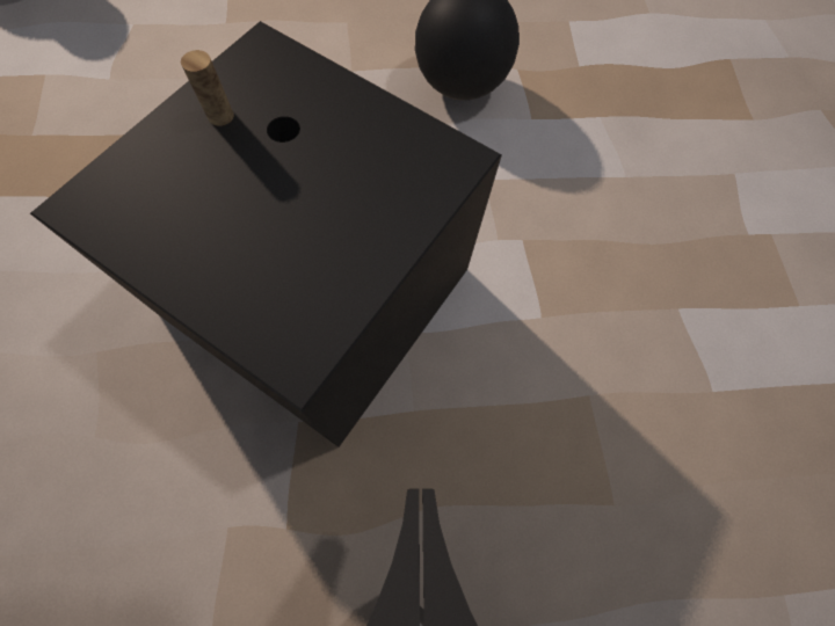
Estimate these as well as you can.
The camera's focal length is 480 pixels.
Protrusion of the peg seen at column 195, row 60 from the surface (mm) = 16
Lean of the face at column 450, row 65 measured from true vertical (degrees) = 14
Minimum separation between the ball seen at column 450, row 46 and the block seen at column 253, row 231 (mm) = 56
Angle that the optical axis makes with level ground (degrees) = 68
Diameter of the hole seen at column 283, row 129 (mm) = 9
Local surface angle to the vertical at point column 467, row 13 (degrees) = 66
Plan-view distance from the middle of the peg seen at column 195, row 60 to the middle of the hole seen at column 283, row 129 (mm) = 17
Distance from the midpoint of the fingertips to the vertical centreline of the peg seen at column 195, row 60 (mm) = 105
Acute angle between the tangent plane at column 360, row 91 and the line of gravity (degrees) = 90
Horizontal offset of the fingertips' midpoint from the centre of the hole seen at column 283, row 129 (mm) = 94
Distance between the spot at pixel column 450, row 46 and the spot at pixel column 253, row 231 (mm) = 118
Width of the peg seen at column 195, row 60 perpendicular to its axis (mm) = 7
